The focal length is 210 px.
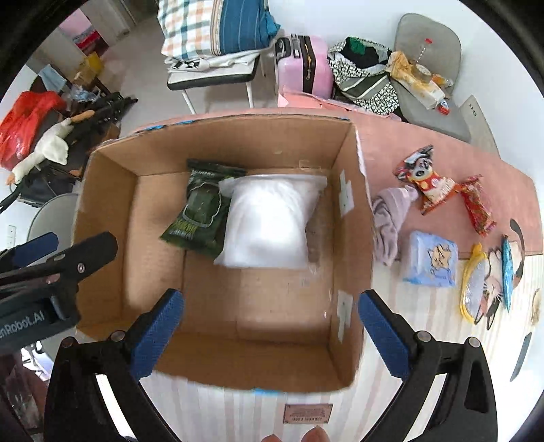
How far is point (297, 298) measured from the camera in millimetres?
253

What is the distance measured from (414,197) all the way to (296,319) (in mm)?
231

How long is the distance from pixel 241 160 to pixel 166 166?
0.377ft

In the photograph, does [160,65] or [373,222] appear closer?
[373,222]

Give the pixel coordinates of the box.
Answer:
(112, 218)

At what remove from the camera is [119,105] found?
1.097m

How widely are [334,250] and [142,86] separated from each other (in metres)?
2.052

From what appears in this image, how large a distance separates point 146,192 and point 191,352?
24.6 cm

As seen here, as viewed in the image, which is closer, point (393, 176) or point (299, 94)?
point (393, 176)

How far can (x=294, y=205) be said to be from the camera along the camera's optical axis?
217 mm

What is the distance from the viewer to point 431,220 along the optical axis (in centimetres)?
25.9

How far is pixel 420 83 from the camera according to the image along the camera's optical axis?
1.749 ft

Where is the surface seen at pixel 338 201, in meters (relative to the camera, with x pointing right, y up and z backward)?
(0.080, 0.031, -0.241)

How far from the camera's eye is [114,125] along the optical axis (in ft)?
3.739

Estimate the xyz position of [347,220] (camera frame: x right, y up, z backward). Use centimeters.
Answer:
(8.0, 0.7, -21.0)

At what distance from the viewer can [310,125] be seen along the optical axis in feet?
0.629

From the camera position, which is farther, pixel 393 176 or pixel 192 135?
pixel 393 176

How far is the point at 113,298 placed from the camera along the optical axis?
0.804 ft
